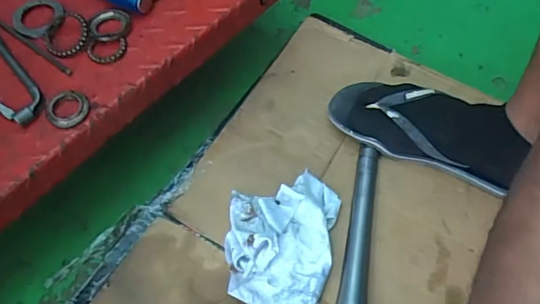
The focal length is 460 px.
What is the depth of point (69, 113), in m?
0.443
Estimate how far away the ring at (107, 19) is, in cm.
49.5
